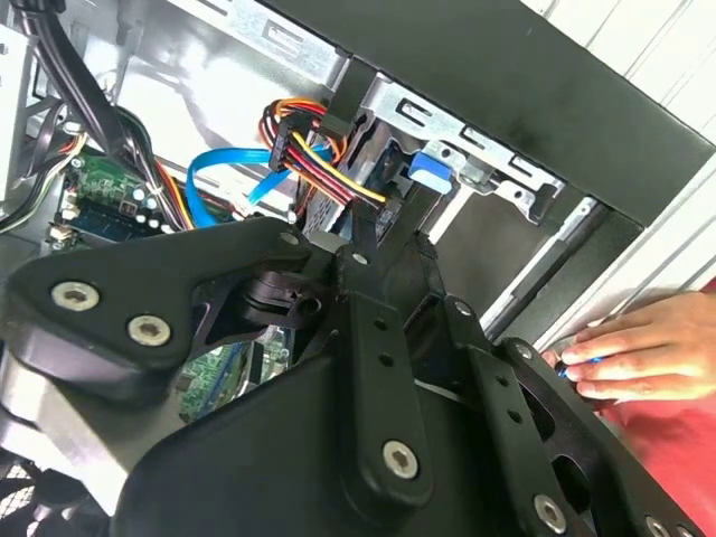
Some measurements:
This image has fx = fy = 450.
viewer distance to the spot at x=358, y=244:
5.3 inches.
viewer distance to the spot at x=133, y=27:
8.7 inches.
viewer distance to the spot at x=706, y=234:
15.4 inches.
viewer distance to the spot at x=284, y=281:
4.4 inches.
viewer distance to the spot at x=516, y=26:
5.1 inches.
